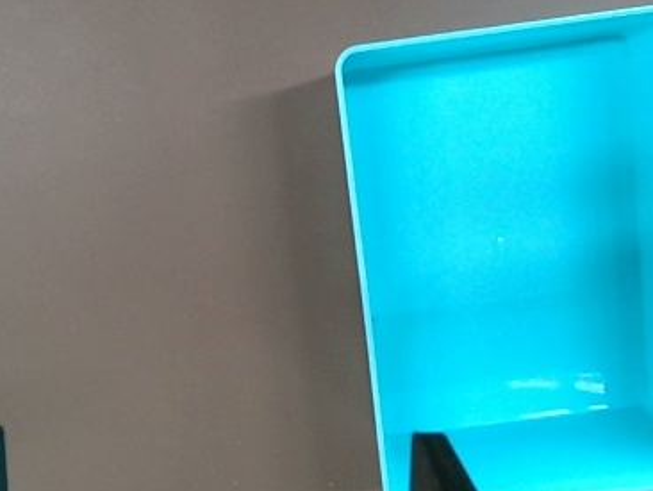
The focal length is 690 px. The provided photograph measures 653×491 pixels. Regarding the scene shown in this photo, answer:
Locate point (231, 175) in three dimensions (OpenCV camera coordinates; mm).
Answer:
(-76, -55, 539)

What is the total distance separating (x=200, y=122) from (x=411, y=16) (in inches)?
7.12

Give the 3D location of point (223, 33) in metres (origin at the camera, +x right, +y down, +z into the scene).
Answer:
(-0.079, -0.163, 0.516)

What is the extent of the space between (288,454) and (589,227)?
0.31 m

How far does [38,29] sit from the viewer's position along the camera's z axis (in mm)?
505

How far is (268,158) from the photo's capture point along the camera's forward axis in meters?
0.54

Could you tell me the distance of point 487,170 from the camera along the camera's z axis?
0.55m

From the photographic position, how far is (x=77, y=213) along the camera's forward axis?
0.54 meters

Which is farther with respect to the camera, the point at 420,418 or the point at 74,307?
the point at 420,418

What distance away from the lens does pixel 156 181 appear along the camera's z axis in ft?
1.75

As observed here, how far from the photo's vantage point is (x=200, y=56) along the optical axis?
51.8 centimetres

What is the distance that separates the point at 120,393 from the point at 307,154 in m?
0.25

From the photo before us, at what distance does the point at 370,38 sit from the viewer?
1.726 ft

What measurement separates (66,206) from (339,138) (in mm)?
223

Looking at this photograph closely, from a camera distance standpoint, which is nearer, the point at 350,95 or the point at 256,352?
the point at 350,95

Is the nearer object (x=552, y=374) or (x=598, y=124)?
(x=598, y=124)

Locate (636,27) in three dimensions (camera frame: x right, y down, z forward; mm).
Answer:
(217, -154, 496)

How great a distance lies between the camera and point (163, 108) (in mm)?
524

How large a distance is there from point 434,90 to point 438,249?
0.12 m

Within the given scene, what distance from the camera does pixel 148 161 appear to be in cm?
53.1

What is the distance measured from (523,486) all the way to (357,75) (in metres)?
0.32
